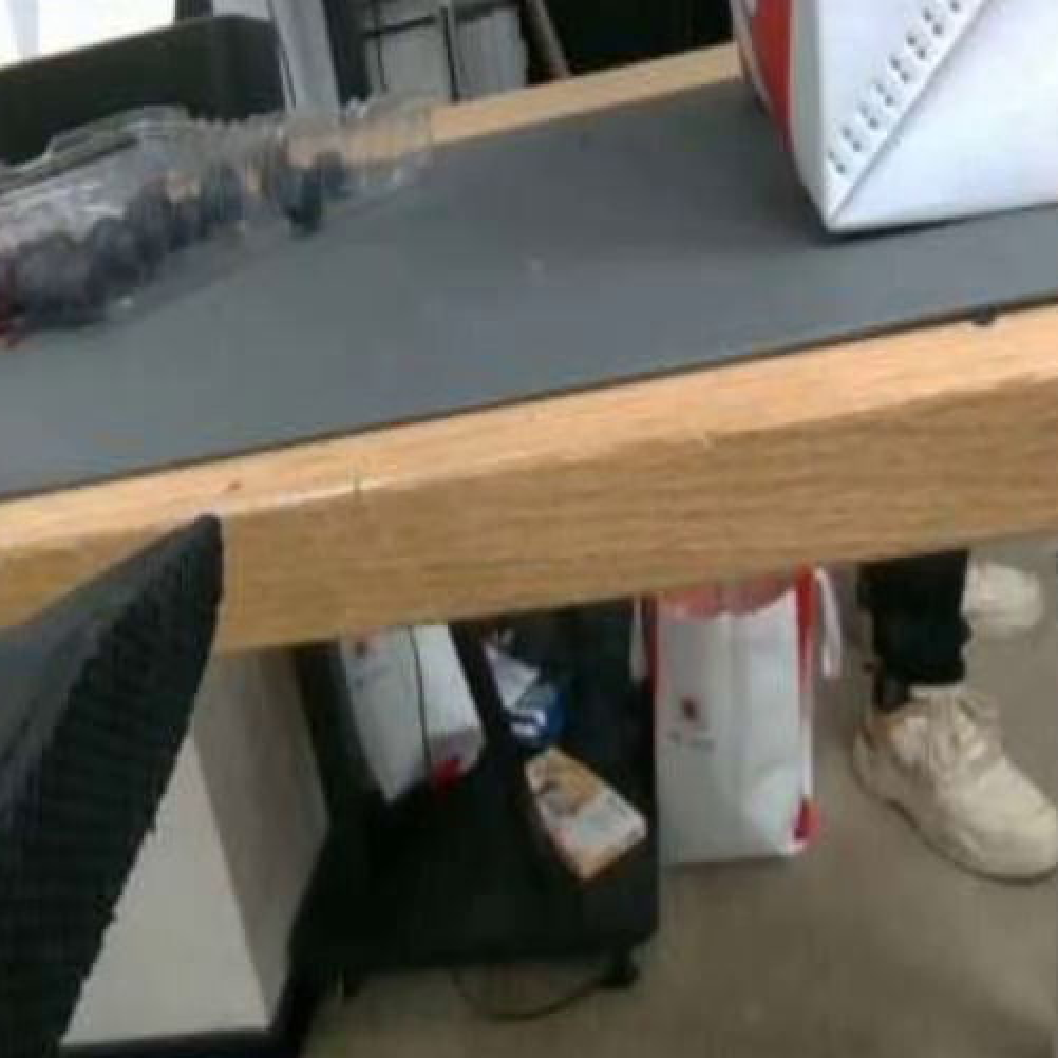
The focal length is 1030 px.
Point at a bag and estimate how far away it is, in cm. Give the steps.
Pixel: (735, 647)
Edges: (656, 722), (812, 713)
Size in pixels = sqrt((812 - 656)^2 + (722 - 713)^2) = 156 px
Actual size ≈ 19.8 cm
Depth = focal length * actual size / size in pixels = 1030 * 19.8 / 156 = 130.7 cm
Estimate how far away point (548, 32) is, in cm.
270.3
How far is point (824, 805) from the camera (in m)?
1.366
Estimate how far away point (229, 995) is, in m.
1.161
